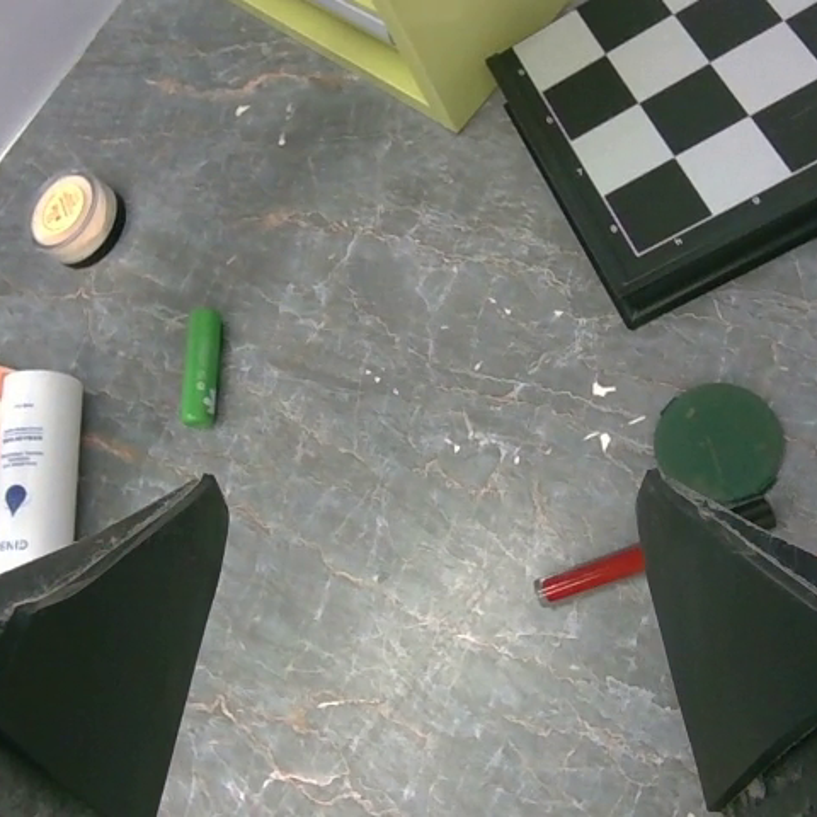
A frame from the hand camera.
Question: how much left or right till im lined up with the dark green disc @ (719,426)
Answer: right 0.124 m

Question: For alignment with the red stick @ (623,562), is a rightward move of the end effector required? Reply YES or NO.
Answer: YES

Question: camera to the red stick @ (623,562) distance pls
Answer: 0.315 m

